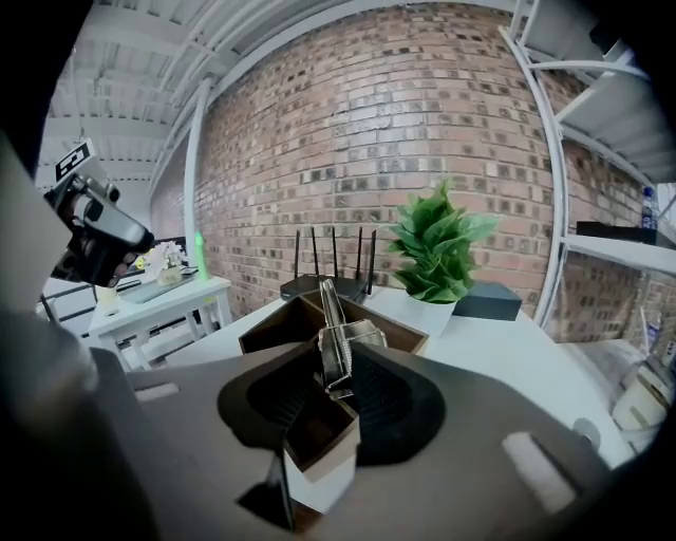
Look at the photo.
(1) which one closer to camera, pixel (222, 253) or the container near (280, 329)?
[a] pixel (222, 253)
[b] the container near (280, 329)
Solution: [b] the container near (280, 329)
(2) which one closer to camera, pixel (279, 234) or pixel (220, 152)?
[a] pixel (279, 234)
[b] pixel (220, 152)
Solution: [a] pixel (279, 234)
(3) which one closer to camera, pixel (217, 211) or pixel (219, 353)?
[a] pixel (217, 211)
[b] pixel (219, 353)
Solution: [b] pixel (219, 353)
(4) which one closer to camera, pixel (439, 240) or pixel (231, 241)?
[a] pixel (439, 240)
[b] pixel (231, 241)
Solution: [a] pixel (439, 240)
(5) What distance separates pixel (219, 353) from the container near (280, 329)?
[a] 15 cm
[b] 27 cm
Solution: [a] 15 cm
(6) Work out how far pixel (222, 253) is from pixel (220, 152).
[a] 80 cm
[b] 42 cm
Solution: [a] 80 cm
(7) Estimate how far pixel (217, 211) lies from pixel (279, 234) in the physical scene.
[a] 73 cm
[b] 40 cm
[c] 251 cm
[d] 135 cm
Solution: [a] 73 cm
